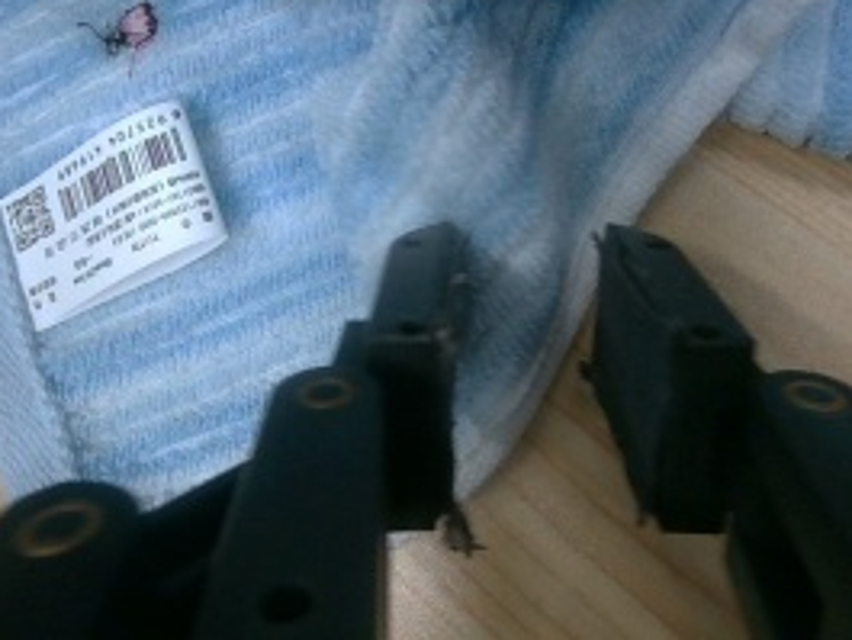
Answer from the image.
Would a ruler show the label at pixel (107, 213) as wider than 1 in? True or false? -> True
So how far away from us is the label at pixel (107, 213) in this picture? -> 5.0 in
